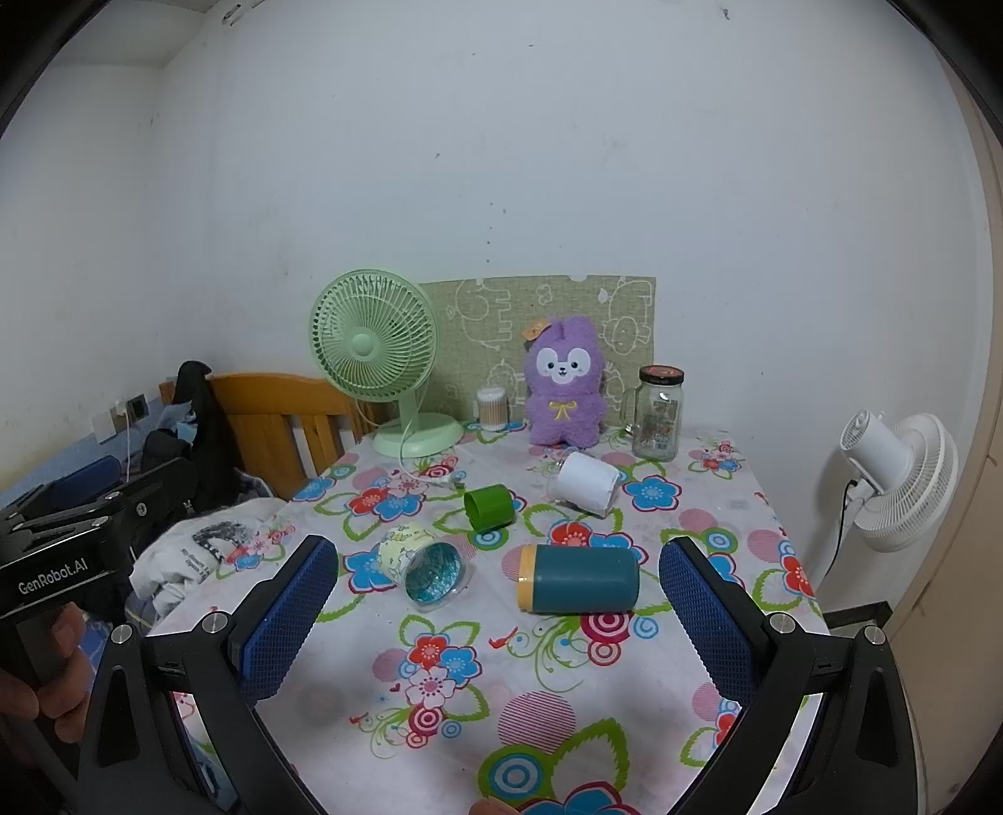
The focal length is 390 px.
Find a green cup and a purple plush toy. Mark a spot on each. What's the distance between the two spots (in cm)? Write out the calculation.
Green cup: at (489, 508), depth ≈ 44.6 cm
Purple plush toy: at (564, 389), depth ≈ 62.6 cm
Difference across the image ≈ 19.7 cm
Depth difference = 62.6 - 44.6 = 18.0 cm
Total distance = sqrt(difference across the image^2 + depth difference^2) = sqrt(19.7^2 + 18.0^2) = 26.7 cm
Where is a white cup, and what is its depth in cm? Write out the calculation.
Position in the image: (586, 483)
Opposite edges: (557, 473), (614, 494)
Apparent size = sqrt((614 - 557)^2 + (494 - 473)^2) = 61 px
True size ≈ 7.5 cm
Depth = focal length * true size / apparent size = 390 * 7.5 / 61 = 48.0 cm
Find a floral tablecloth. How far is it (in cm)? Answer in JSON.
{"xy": [564, 708], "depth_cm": 24.1}
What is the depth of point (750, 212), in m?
0.505
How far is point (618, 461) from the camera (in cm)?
60.0
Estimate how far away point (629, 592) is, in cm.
30.7
